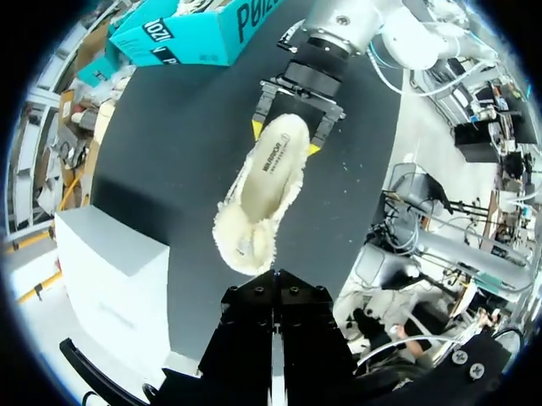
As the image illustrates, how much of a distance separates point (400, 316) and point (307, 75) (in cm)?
226.6

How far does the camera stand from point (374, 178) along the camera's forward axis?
1.107ft

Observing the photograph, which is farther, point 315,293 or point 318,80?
point 318,80

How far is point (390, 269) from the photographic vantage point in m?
0.857

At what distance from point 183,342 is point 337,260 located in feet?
1.537

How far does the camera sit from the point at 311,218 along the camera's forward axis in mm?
332

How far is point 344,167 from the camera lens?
1.068 ft

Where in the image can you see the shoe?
[267,190]

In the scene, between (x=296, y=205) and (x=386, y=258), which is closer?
(x=296, y=205)

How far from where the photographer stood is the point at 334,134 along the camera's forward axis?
0.314m

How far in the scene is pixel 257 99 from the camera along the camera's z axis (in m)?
0.291

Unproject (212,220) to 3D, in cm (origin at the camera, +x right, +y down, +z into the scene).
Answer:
(-11.5, 2.3, 31.2)

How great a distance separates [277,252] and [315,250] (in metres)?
0.076

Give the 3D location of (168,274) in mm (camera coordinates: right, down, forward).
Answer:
(-231, 143, 314)

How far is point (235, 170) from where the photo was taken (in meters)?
0.306

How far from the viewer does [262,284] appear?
90mm

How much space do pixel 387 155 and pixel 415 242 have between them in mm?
798
